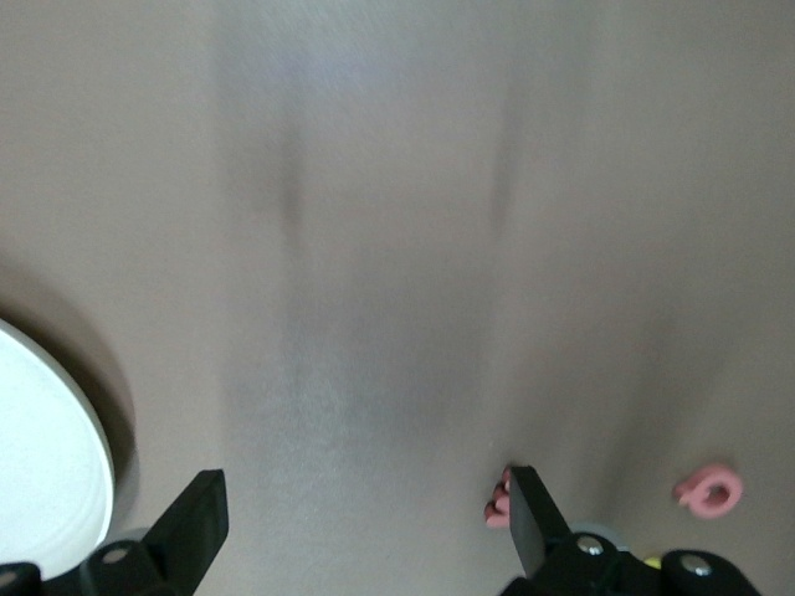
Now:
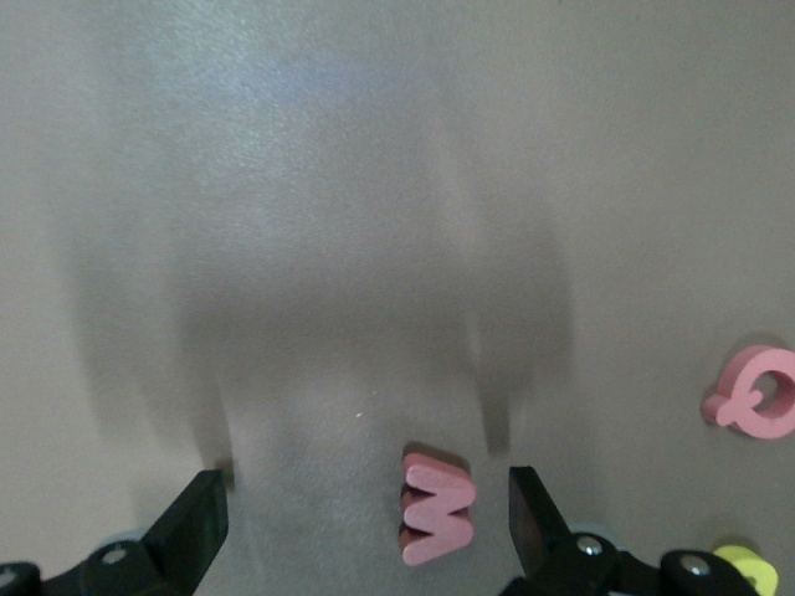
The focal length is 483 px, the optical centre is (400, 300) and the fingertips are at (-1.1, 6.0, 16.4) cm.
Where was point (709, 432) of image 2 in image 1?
[674, 505]
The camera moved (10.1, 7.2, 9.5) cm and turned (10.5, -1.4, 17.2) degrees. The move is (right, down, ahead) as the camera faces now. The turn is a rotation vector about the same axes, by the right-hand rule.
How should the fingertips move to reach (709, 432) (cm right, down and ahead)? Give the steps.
Same point in image 1: (674, 505)
Lens distortion: small
Without the rotation = (674, 505) rotated by (-10.5, 1.4, -17.2) degrees = (782, 516)
Disparity in y = 516 − 432 = 84 px
Pixels from centre = 516 − 300 = 216 px
Depth = (focal length × move down − pixels from centre × move ahead) ÷ disparity = (483 × 7.2 − 216 × 9.5) ÷ 84 = (3477.6 − 2052) ÷ 84 = 1425.6 ÷ 84 = 17.0 cm
Right of the camera ≈ 11.1 cm
Down from the camera ≈ 4.7 cm
Offset = (right, down, depth) − fingertips = (11.1, 4.7, 17.0) − (-1.1, 6.0, 16.4) = (12.2, -1.3, 0.6) cm
Is that point where the fingertips would close? no
